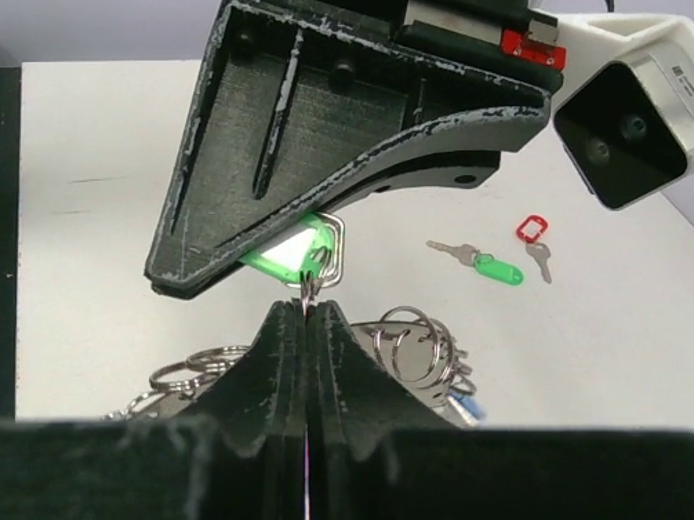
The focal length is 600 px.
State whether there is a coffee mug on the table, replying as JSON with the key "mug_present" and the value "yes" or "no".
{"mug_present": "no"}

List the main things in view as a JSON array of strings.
["black robot gripper", "camera module", "green key tags", "red key tag", "keys", "metal rings", "white table"]

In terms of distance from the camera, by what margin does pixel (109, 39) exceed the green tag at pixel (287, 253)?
Roughly 53.5 cm farther from the camera.

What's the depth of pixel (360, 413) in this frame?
Estimated at 8.0 cm.

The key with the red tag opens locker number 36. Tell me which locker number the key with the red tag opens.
Locker 36

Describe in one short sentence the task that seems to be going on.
Robot grippers are handling tagged keys and metal rings over a white table.

